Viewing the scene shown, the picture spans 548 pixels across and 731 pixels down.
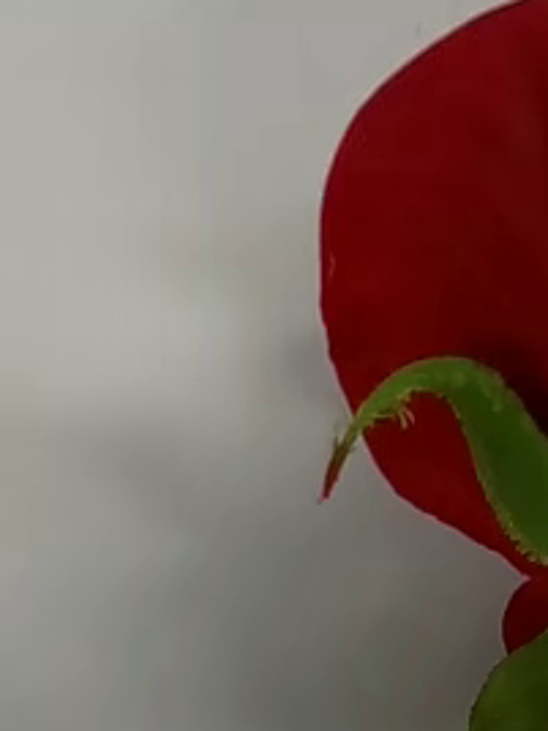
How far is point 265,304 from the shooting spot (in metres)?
0.12

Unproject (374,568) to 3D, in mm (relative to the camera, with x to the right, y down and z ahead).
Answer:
(11, 22, 114)

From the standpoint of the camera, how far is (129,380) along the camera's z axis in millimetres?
123

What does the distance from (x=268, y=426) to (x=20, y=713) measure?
42 mm

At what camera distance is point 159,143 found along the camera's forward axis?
0.13m

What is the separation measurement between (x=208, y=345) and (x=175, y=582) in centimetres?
2.7

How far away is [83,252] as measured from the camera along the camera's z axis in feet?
0.42

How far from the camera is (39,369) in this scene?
0.12m

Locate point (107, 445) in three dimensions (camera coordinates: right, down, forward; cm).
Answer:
(-1.9, 0.9, 12.1)

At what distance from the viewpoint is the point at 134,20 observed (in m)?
0.14

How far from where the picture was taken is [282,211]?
12.7 centimetres

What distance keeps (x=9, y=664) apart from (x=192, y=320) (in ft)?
0.14

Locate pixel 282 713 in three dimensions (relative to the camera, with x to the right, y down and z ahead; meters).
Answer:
(0.001, 0.037, 0.111)

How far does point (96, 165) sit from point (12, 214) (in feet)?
0.04

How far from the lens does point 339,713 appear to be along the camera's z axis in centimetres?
11.0

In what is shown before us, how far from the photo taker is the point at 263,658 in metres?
0.11

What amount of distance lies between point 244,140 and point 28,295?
1.21 inches

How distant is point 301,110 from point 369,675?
0.07 m
